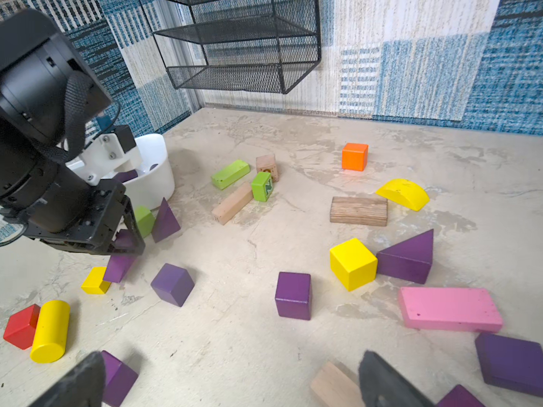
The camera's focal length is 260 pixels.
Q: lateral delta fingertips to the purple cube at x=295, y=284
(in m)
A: Right by 0.055 m
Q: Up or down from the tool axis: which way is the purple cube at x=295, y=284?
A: Down
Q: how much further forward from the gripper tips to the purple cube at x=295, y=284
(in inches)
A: 5.0 in
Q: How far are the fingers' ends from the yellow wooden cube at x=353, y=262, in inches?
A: 7.1 in
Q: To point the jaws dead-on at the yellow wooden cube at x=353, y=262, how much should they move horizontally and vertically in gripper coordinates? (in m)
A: Right by 0.108 m; down by 0.047 m
